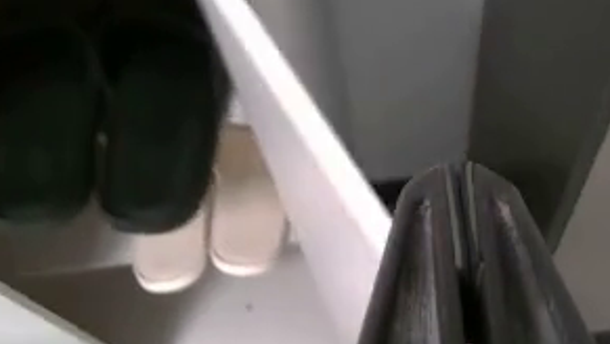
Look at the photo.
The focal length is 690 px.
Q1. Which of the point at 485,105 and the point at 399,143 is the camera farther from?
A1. The point at 399,143

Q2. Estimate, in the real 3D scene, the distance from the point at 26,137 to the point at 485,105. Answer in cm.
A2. 52.0 centimeters

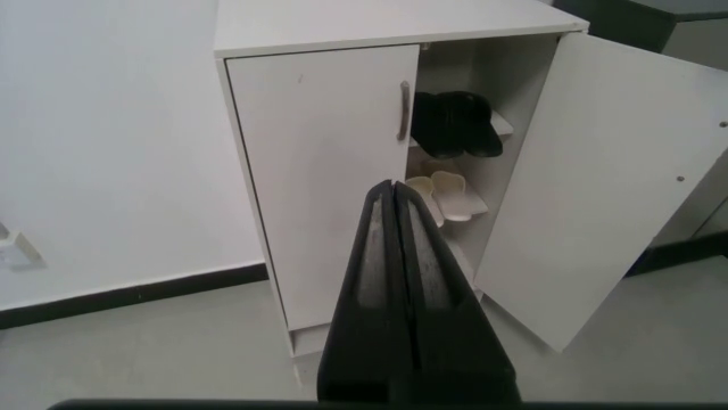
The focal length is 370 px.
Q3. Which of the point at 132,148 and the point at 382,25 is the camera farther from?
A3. The point at 132,148

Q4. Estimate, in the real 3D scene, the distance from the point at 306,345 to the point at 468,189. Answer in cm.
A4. 63.7 centimeters

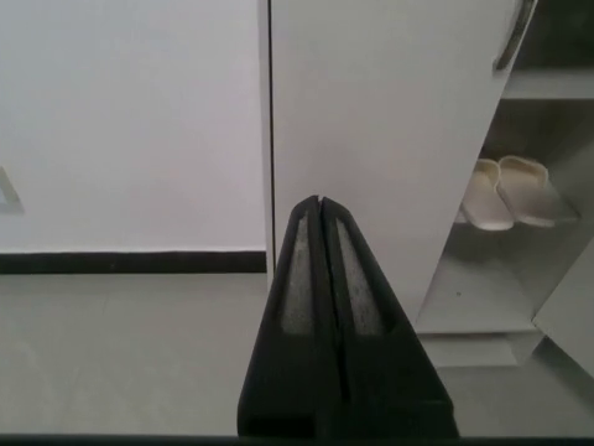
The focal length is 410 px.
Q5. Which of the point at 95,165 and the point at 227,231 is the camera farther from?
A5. The point at 227,231

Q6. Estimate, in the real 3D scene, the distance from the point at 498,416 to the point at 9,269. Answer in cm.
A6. 126.6 centimeters

